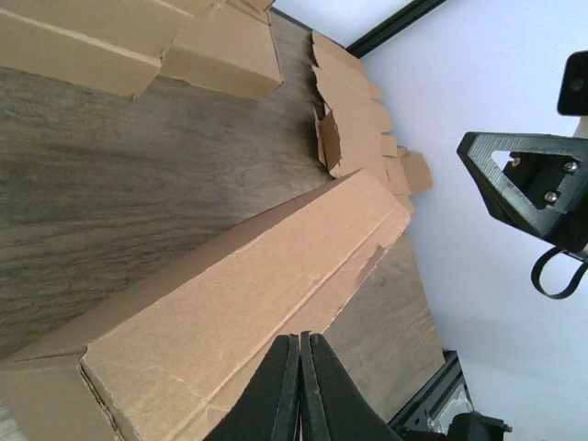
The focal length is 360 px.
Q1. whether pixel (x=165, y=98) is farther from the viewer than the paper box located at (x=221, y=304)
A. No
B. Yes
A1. B.

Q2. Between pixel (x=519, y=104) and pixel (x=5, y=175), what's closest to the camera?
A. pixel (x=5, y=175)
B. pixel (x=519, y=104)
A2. A.

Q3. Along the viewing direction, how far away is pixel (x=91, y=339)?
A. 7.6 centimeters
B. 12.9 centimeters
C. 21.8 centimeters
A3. B.

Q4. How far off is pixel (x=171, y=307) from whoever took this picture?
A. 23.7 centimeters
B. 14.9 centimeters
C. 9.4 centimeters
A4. B.

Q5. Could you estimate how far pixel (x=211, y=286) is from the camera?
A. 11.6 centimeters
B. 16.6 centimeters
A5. B.

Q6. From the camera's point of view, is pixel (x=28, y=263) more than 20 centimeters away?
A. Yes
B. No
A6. A.

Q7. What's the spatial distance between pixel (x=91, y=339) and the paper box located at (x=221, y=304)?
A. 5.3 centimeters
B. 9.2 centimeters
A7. A.

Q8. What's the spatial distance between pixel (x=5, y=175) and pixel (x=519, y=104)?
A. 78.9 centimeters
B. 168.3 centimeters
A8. A.

